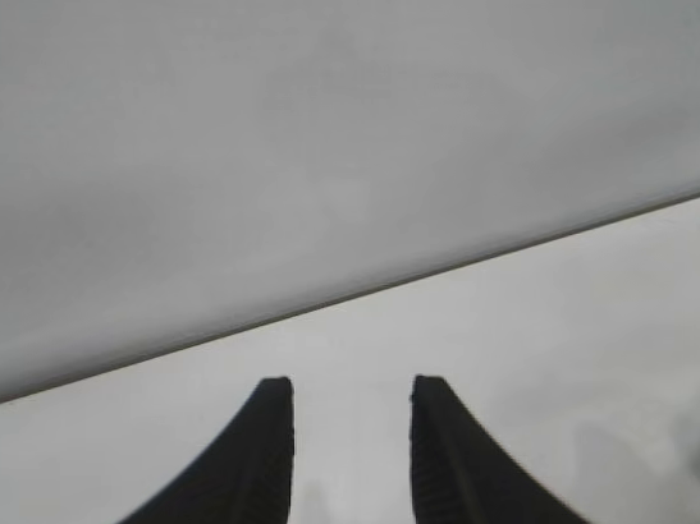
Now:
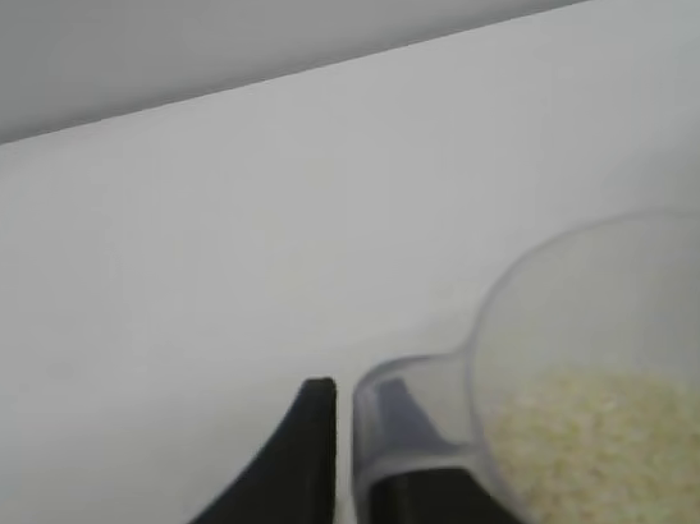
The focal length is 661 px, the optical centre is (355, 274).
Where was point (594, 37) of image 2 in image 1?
[373, 370]
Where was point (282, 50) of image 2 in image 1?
[1, 352]
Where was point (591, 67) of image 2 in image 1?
[364, 430]
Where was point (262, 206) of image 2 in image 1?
out of view
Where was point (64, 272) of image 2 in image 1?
out of view
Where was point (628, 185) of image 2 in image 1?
out of view
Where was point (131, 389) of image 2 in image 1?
out of view
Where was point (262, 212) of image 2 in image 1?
out of view
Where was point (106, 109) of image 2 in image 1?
out of view
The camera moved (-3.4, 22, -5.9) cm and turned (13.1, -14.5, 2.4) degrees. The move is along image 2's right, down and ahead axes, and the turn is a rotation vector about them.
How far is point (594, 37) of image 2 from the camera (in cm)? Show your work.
In image 1: (373, 370)
Lens distortion: small
Corrected for the turn = (373, 370) rotated by (-13.1, 14.5, -2.4) degrees = (561, 536)
Parallax in y = 536 - 37 = 499 px
Pixels from centre = 536 - 274 = 262 px
Depth = (focal length * move down - pixels from centre * move ahead) / parallax = (661 * 22 - 262 * (-5.9)) / 499 = (14542 - (-1545.8)) / 499 = 16087.8 / 499 = 32.2 cm
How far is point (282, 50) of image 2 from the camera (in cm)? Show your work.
In image 1: (1, 352)
Lens distortion: small
Corrected for the turn = (1, 352) rotated by (-13.1, 14.5, -2.4) degrees = (188, 509)
Parallax in y = 509 - 50 = 459 px
Pixels from centre = 509 - 274 = 235 px
Depth = (focal length * move down - pixels from centre * move ahead) / parallax = (661 * 22 - 235 * (-5.9)) / 459 = (14542 - (-1386.5)) / 459 = 15928.5 / 459 = 34.7 cm
